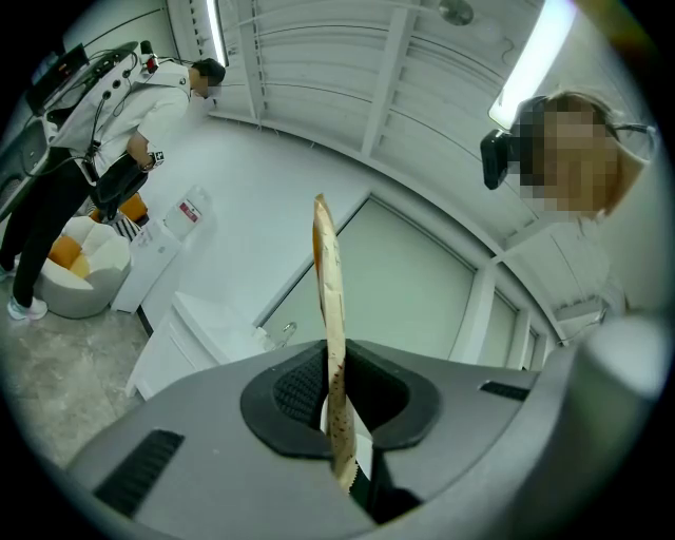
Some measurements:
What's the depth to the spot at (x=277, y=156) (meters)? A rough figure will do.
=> 1.67 m
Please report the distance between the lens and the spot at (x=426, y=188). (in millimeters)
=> 1419 mm
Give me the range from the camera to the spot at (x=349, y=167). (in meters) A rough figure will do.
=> 1.70 m
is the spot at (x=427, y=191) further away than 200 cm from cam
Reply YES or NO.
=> NO
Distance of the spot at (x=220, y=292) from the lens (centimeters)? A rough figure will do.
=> 103 cm
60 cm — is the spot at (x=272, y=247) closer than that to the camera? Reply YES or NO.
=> NO
